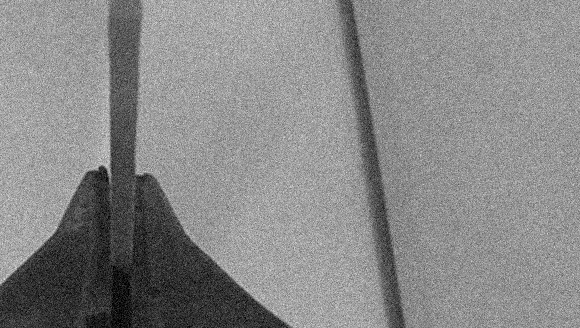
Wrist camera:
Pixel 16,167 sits 386 mm from the camera.
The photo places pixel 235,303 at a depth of 87 mm.
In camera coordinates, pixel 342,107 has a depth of 488 mm.
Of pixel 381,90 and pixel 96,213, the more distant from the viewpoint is pixel 381,90.
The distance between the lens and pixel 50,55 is 426 mm.
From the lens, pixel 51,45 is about 430 mm away.
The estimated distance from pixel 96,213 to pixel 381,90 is 396 mm.
